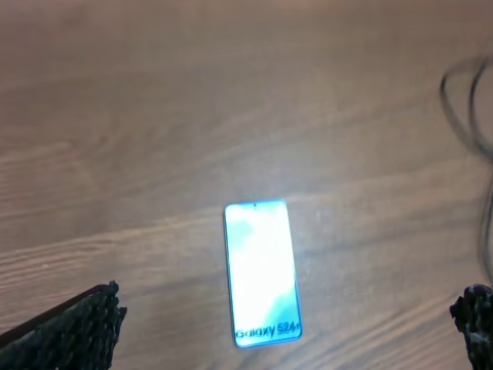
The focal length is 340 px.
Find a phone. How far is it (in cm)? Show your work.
Position in the image: (265, 312)
Opposite edges: (253, 201), (268, 343)
Size in pixels = √((268 - 253)² + (343 - 201)²) = 143 px
Physical size ≈ 16.2 cm
Distance = focal length · physical size / size in pixels = 340 · 16.2 / 143 = 38.5 cm
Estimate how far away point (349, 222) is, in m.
0.424
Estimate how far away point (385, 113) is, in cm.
47.9
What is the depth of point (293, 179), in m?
0.429
